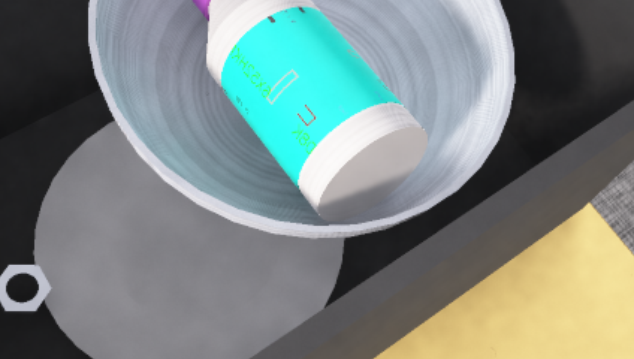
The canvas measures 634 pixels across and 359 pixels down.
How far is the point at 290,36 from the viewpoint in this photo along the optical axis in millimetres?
353

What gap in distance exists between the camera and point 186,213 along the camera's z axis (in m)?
0.521

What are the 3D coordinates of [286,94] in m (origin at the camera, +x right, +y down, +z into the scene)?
(-0.013, -0.036, 0.344)

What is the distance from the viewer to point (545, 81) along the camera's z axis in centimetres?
48.6

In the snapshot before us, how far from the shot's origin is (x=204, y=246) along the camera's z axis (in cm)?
51.3

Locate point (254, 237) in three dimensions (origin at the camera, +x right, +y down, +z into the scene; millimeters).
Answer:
(-39, 37, 517)

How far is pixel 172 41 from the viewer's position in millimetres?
407

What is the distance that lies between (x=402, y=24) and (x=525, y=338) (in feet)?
0.727

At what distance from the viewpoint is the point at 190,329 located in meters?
0.491

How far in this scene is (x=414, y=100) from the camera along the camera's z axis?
1.380ft

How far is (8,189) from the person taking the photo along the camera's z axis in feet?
1.725

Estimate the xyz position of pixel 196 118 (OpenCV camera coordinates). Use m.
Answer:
(-0.058, -0.030, 0.401)

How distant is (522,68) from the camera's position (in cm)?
50.0
